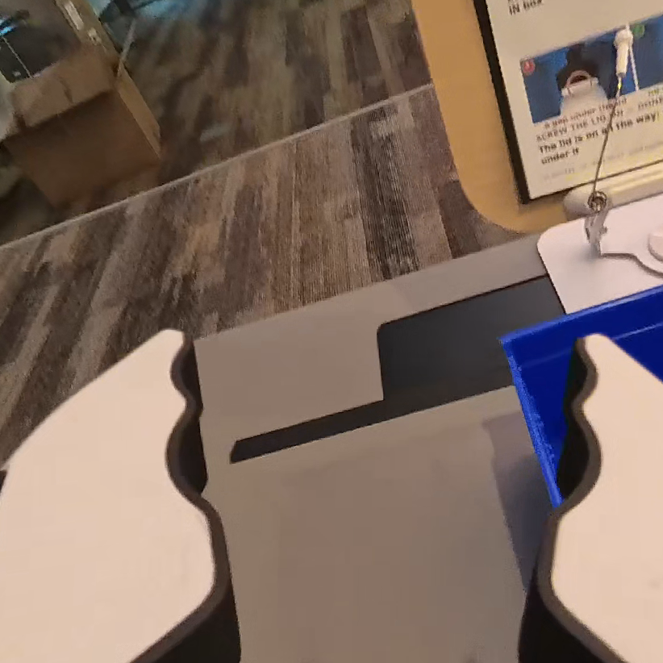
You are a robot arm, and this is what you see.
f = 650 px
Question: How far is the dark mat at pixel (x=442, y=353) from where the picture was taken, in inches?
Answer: about 21.5 in

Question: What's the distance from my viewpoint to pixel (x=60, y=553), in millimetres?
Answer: about 78 mm

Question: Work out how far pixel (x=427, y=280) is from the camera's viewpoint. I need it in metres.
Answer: about 0.627 m

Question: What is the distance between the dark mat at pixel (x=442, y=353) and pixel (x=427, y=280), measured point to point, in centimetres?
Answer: about 10.5 cm

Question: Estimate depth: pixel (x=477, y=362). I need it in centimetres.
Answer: about 52.2 cm

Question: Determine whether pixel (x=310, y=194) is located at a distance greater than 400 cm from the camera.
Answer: no

